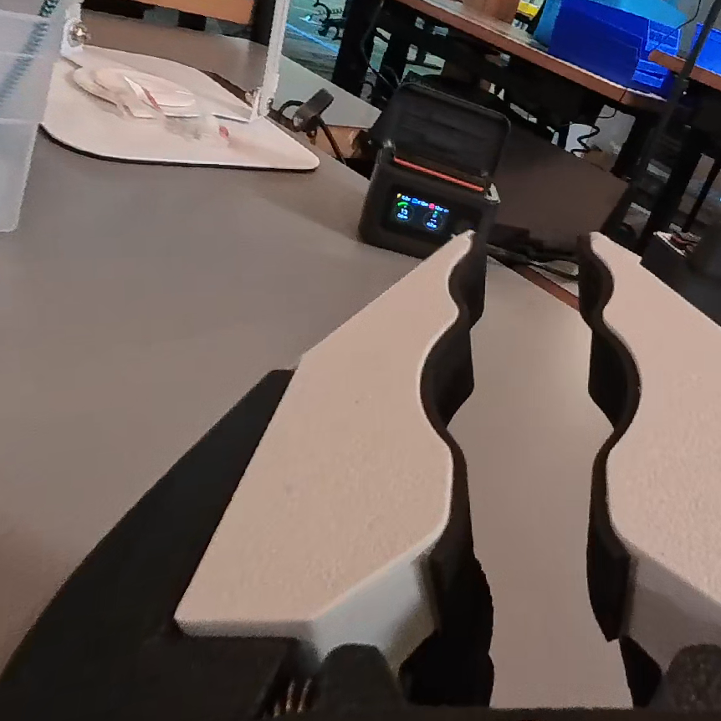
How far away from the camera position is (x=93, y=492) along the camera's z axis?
217 millimetres

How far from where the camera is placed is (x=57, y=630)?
75mm

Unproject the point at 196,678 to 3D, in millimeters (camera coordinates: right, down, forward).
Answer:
(-13, 28, 68)

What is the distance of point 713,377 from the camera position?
0.085m

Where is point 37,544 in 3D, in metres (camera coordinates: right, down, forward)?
(-0.075, 0.044, 0.200)

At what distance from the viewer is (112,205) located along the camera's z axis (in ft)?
1.219

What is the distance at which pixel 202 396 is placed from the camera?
26.3 centimetres

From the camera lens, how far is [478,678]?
0.612ft

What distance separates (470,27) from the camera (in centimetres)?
178.6

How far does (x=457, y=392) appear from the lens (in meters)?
0.108

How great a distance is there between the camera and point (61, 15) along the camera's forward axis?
0.273 m
